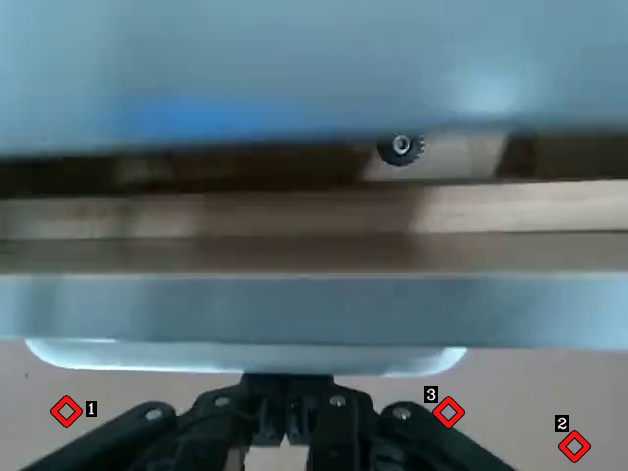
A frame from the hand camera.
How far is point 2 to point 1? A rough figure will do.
586 mm
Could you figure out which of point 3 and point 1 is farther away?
Point 1
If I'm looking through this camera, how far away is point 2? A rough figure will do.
395 mm
